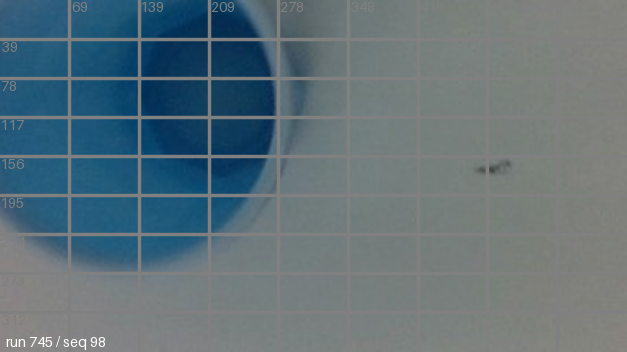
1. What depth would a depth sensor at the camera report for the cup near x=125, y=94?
26.2 centimetres
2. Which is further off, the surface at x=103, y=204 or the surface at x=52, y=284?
the surface at x=52, y=284
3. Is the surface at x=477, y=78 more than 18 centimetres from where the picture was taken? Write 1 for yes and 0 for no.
1
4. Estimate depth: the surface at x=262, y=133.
27.0 centimetres
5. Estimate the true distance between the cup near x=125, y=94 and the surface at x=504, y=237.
10.6 centimetres
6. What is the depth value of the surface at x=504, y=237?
26.2 centimetres
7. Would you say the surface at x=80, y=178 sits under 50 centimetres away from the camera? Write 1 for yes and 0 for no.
1
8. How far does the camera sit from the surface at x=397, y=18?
26.0 centimetres
